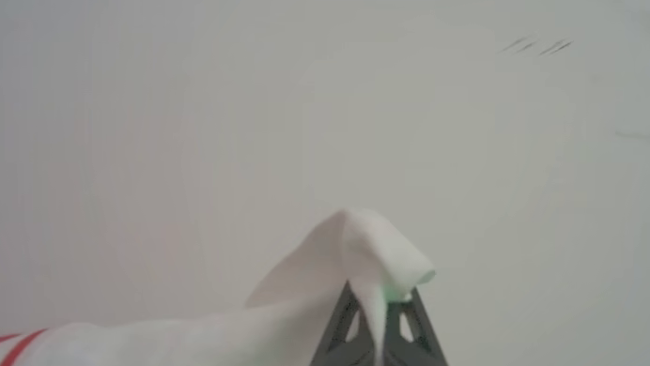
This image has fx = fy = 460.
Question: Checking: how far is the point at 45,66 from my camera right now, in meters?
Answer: Looks like 0.321 m.

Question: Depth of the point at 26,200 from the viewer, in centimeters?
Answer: Its depth is about 29.9 cm.

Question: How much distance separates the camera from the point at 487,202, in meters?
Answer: I'd say 0.280 m.

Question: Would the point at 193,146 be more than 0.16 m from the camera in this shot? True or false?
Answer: True.

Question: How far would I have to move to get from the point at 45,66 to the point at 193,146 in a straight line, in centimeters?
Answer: About 11.1 cm.

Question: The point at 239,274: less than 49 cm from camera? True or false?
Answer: True.

